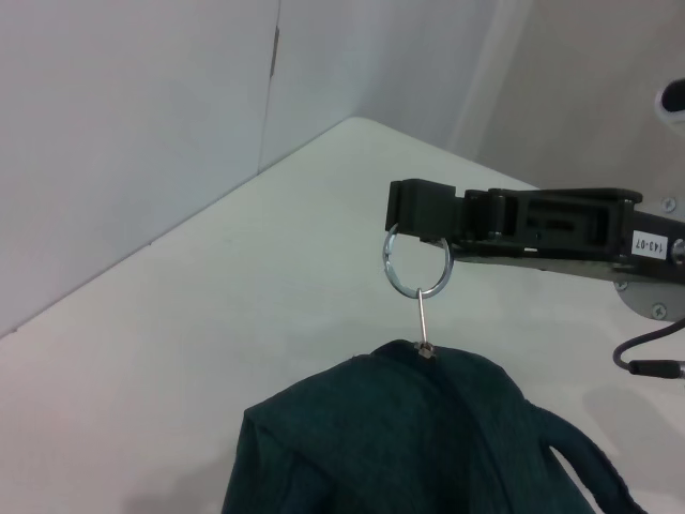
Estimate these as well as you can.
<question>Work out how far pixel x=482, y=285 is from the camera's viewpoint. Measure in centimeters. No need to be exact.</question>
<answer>60 centimeters</answer>
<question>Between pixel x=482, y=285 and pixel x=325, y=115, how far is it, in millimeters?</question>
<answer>273 millimeters</answer>
